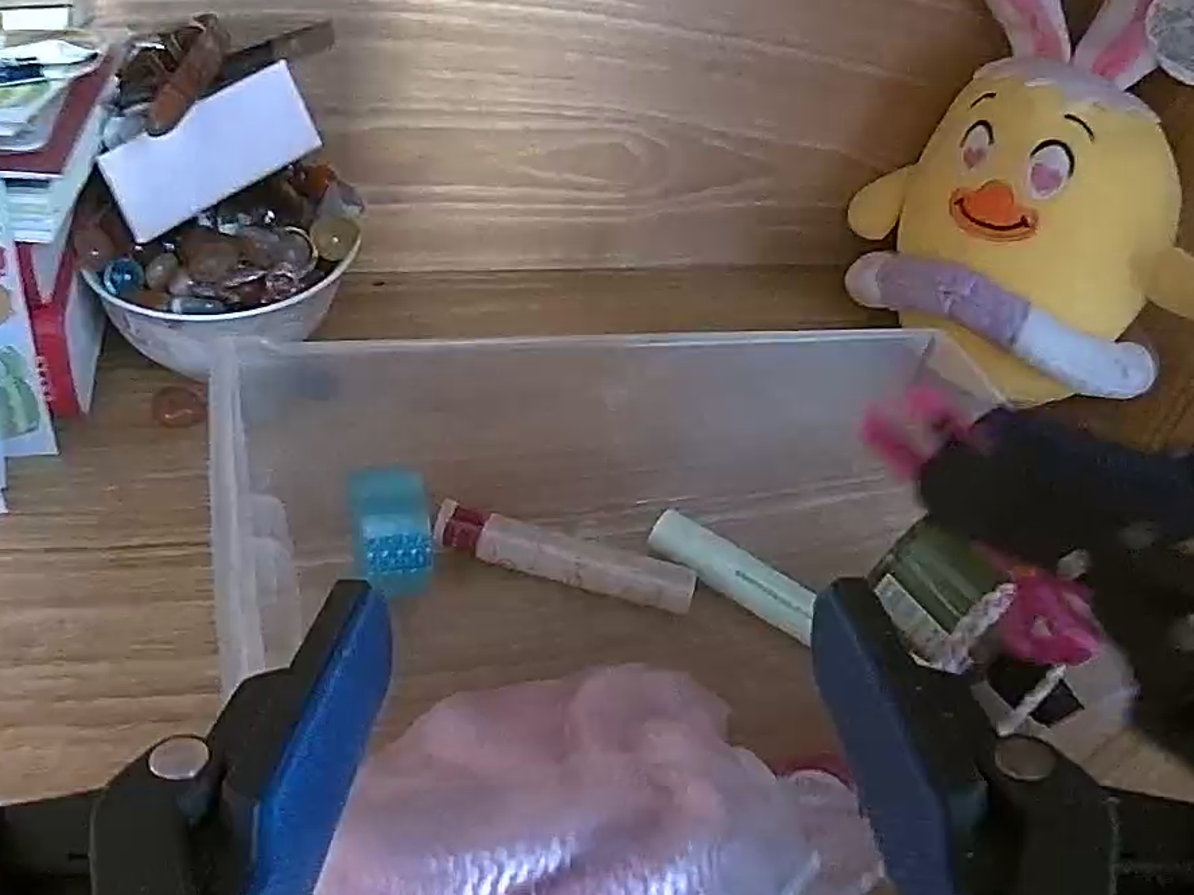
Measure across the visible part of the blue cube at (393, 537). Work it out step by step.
Physical span ~ 3.5 cm
Opposite edges: (385, 470), (400, 596)
Span in the image = sqrt((400 - 385)**2 + (596 - 470)**2) = 127 px
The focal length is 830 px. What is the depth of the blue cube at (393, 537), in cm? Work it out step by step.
Distance = focal length * physical span / span in the image = 830 * 3.5 / 127 = 22.9 cm
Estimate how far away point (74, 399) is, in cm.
24.2
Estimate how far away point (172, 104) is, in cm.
21.7
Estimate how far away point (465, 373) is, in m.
0.23
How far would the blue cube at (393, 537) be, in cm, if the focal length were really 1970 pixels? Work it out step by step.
Distance = focal length * physical span / span in the image = 1970 * 3.5 / 127 = 54.3 cm
